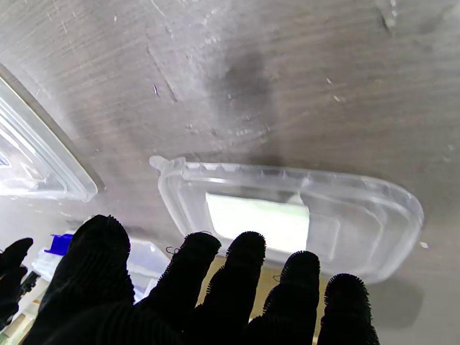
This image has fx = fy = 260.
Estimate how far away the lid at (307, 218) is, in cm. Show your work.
True size ≈ 18.2 cm
Edges: (160, 193), (416, 238)
Size in the image = √((416 − 160)² + (238 − 193)²) = 260 px
Distance from the camera = focal length × true size ÷ size in the image = 260 × 18.2 ÷ 260 = 18.2 cm
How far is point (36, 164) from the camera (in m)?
0.255
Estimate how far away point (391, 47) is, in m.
0.094
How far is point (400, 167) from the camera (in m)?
0.128
